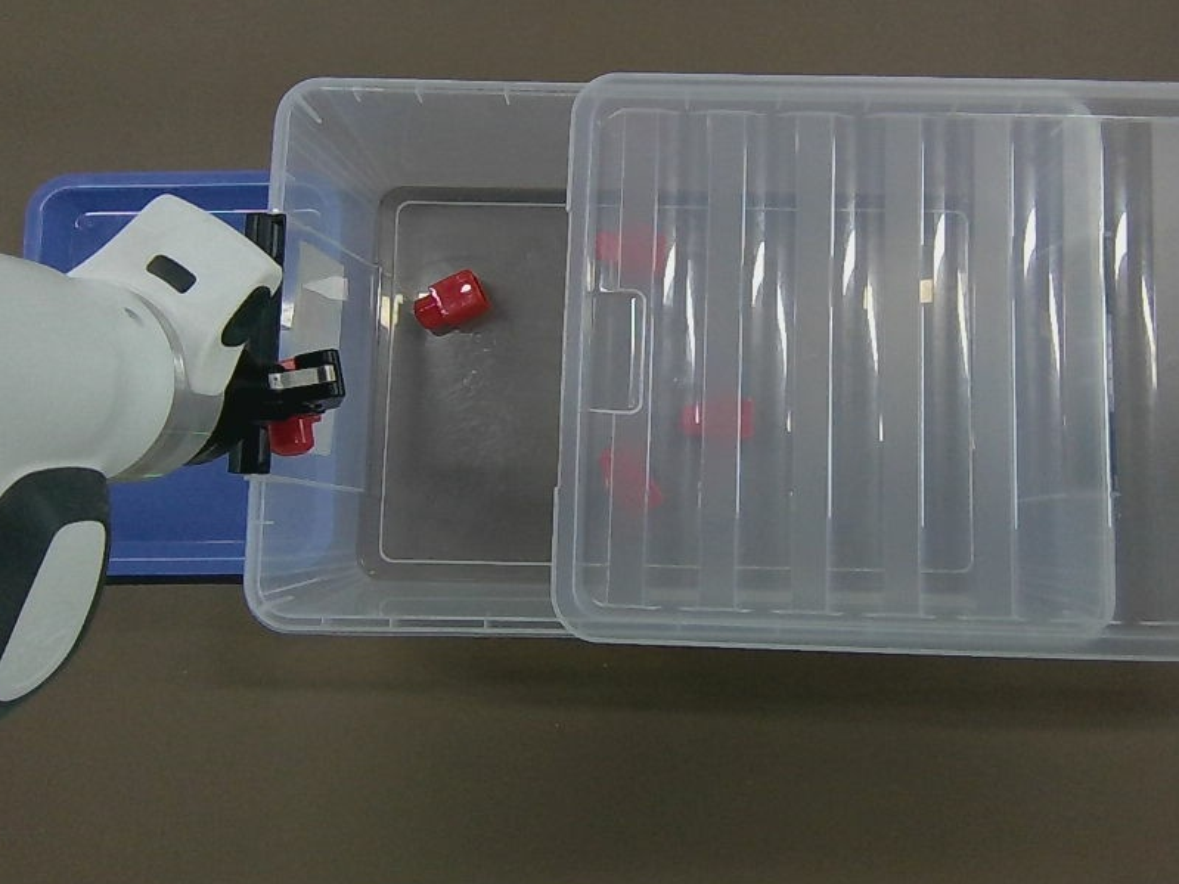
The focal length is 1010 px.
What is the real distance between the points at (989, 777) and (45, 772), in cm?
76.3
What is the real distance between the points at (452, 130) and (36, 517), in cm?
59.9
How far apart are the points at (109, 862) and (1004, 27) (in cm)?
102.4
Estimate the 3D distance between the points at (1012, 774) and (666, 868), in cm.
29.1
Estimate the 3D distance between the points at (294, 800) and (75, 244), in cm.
50.3
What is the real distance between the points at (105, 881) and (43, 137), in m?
0.626
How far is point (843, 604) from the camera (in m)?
0.668
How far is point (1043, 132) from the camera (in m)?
0.707
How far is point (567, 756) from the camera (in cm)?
82.3
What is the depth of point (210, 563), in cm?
81.2
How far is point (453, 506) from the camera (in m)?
0.843
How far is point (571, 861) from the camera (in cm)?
81.4
